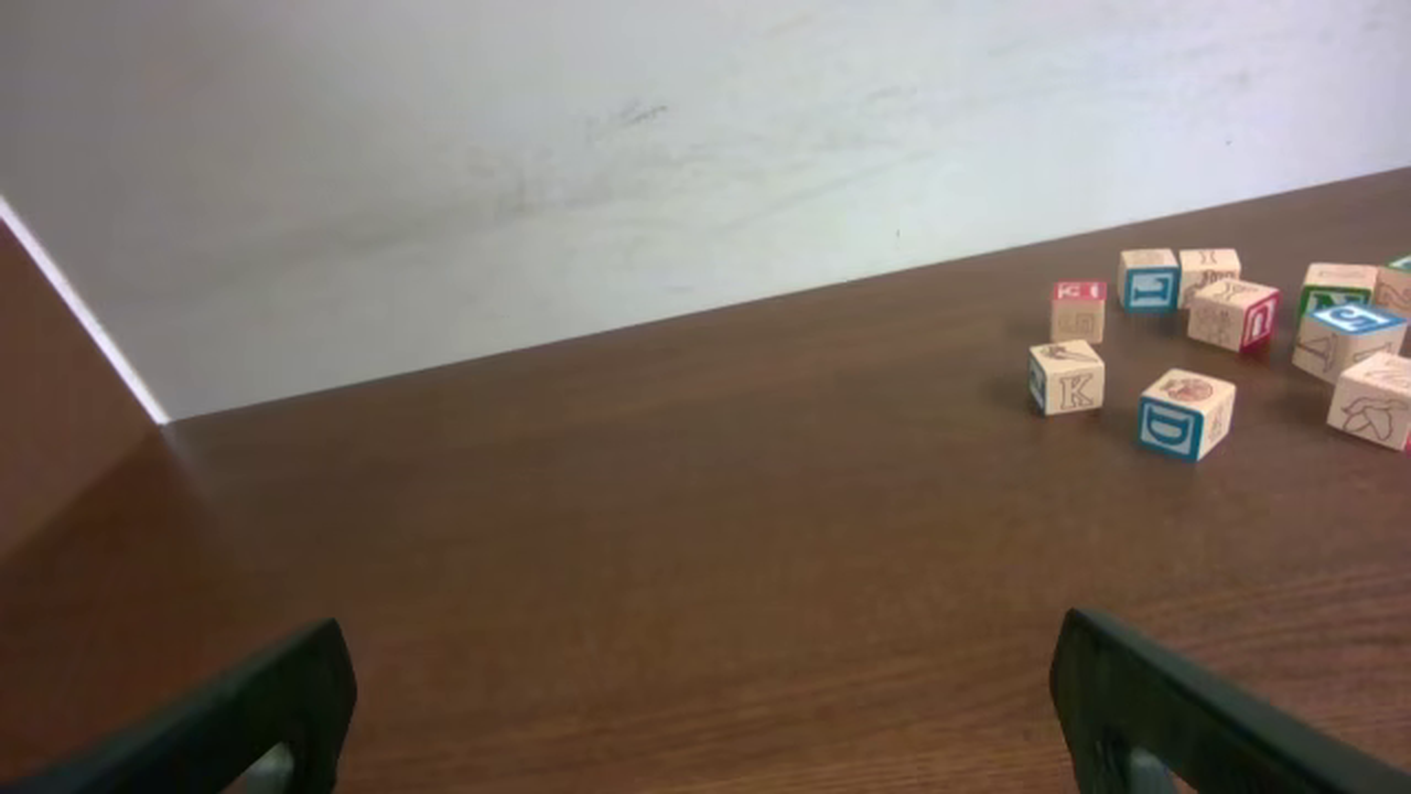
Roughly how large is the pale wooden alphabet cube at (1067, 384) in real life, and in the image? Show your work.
Physical size ≈ 4.0 cm
Endpoints: (1062, 342), (1071, 412)
Apparent size = sqrt((1071 - 1062)^2 + (412 - 342)^2) = 71 px
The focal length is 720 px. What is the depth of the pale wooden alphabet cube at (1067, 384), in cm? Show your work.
Depth = focal length * physical size / apparent size = 720 * 4.0 / 71 = 40.6 cm
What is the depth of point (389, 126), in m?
0.56
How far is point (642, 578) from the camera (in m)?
0.36
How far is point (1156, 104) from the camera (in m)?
0.55
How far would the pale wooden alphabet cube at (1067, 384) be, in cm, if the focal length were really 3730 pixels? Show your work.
Depth = focal length * physical size / apparent size = 3730 * 4.0 / 71 = 210.1 cm
